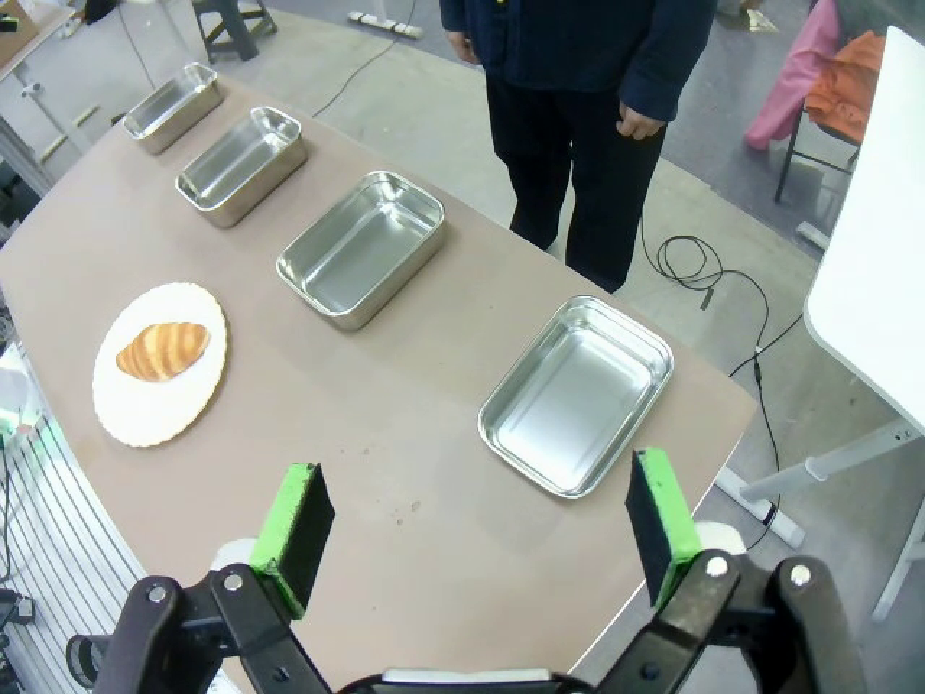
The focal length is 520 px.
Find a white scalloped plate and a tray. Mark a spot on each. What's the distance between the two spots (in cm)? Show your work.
White scalloped plate: pixel (142, 412), depth ≈ 56.1 cm
Tray: pixel (560, 418), depth ≈ 52.2 cm
Gap across the image ≈ 49.6 cm
Depth gap = 56.1 - 52.2 = 3.9 cm
Total distance = √(gap across the image² + depth gap²) = √(49.6² + 3.9²) = 49.8 cm
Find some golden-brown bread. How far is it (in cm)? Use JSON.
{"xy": [165, 350], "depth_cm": 56.3}
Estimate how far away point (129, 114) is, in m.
0.753
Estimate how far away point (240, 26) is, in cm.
212.7
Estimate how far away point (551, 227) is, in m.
1.470
